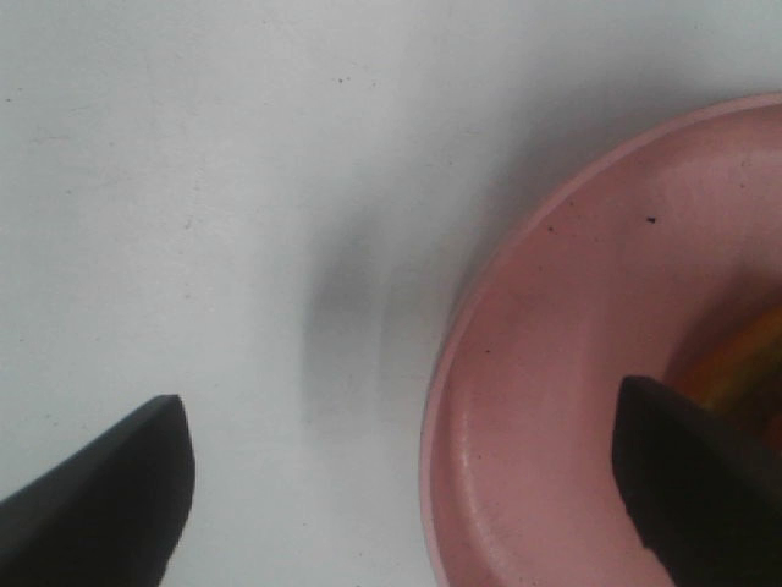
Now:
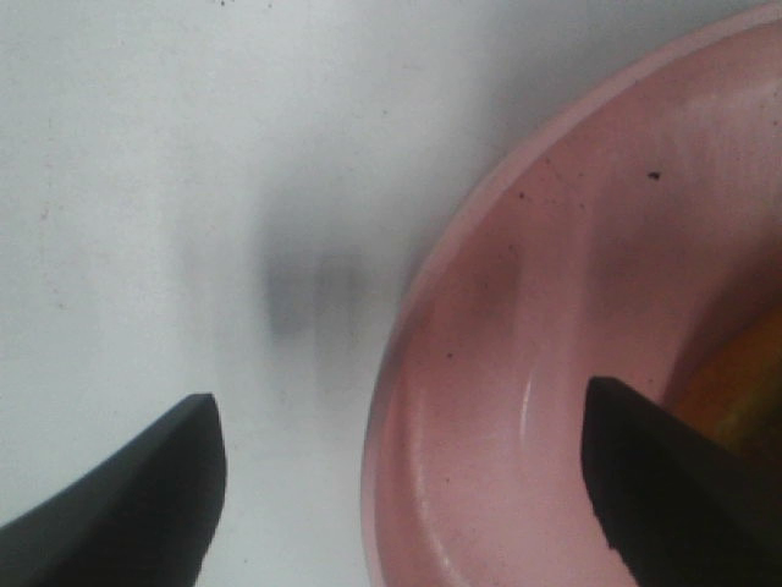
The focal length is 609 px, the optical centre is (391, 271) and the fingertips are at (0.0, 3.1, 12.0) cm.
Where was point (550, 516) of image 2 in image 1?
[560, 493]
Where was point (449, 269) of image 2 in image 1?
[490, 282]
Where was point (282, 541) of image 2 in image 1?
[342, 506]
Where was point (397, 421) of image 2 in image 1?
[445, 404]
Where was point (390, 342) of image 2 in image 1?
[442, 338]
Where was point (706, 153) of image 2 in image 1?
[691, 204]
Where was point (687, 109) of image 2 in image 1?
[675, 172]
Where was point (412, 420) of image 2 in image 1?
[455, 404]
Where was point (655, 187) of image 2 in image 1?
[652, 228]
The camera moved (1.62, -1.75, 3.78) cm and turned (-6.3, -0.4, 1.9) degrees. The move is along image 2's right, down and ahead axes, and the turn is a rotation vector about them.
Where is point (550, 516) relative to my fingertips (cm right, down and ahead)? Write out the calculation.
Match in image 1: (560, 493)
Lens distortion: small
With the camera's turn undone = (560, 493) rotated by (6.3, 0.4, -1.9) degrees = (565, 415)
Disparity in y = 415 - 516 = -101 px
Pixels from centre = 415 - 271 = 144 px
Depth = (focal length · move down - pixels from centre · move ahead) / disparity = (609 · (-1.75) - 144 · 3.78) / (-101) = (-1065.75 - 544.32) / (-101) = -1610.07 / (-101) = 15.9 cm
Right of the camera = (x - centre x) · depth / focal length = (550 - 391) · 15.9 / 609 = 4.2 cm
Down from the camera = (y - centre y) · depth / focal length = (516 - 271) · 15.9 / 609 = 6.4 cm
Offset = (right, down, depth) - fingertips = (4.2, 6.4, 15.9) - (0.0, 3.1, 12.0) = (4.2, 3.3, 3.9) cm
Would closing now pinch that exact spot? no
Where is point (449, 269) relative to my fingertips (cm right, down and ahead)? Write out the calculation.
Match in image 1: (490, 282)
Lens distortion: small
With the camera's turn undone = (490, 282) rotated by (6.3, 0.4, -1.9) degrees = (494, 211)
Disparity in y = 211 - 269 = -58 px
Pixels from centre = 211 - 271 = -60 px
Depth = (focal length · move down - pixels from centre · move ahead) / disparity = (609 · (-1.75) - (-60) · 3.78) / (-58) = (-1065.75 - (-226.8)) / (-58) = -838.95 / (-58) = 14.5 cm
Right of the camera = (x - centre x) · depth / focal length = (449 - 391) · 14.5 / 609 = 1.4 cm
Down from the camera = (y - centre y) · depth / focal length = (269 - 271) · 14.5 / 609 = 0.0 cm
Offset = (right, down, depth) - fingertips = (1.4, 0.0, 14.5) - (0.0, 3.1, 12.0) = (1.4, -3.1, 2.5) cm
Would closing now pinch that exact spot? no
